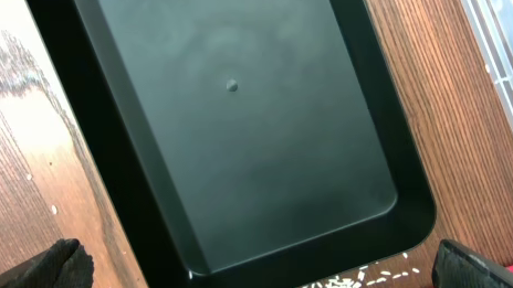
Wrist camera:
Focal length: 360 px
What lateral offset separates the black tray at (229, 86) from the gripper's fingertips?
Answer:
To be in line with the black tray at (229, 86), the fingertips should slide 2.3 cm left.
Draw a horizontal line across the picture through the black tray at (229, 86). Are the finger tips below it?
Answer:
Yep.
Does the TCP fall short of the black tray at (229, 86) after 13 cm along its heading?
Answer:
yep
